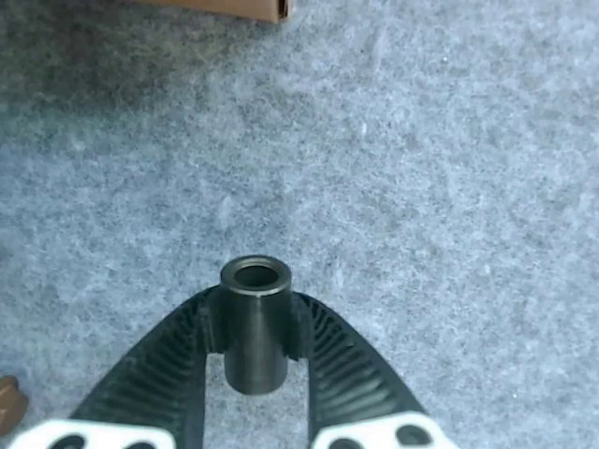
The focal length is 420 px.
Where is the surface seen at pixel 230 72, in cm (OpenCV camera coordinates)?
(-2.5, -5.0, 13.9)

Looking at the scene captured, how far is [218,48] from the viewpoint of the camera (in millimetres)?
139

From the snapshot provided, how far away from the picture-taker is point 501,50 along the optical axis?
0.138 m

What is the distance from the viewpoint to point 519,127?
0.455ft

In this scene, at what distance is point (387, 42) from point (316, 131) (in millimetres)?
37

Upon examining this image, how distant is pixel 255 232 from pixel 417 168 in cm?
5.8

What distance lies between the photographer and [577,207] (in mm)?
140

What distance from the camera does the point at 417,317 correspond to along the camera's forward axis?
0.142 metres

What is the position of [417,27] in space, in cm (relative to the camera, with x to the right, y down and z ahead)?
(3.6, -6.4, 13.8)

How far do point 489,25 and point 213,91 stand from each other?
0.092 meters

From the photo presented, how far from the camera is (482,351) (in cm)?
14.2

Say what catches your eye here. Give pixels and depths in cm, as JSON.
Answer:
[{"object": "black sleeve", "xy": [255, 338], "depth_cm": 10.6}]

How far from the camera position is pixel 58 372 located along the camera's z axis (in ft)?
0.474

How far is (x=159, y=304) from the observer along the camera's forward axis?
0.469 feet

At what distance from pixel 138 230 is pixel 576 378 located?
0.509 ft
